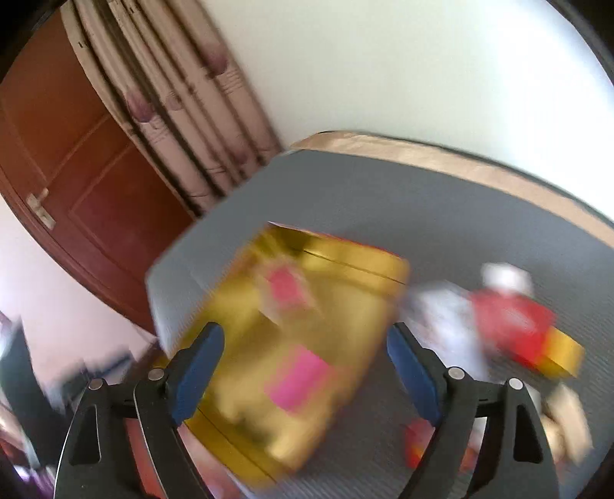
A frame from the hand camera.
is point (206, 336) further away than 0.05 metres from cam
yes
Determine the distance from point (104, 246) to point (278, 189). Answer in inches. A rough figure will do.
30
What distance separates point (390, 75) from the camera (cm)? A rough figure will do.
34
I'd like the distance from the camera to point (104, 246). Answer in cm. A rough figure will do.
67
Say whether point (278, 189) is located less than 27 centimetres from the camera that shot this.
no
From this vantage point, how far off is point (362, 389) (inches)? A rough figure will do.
8
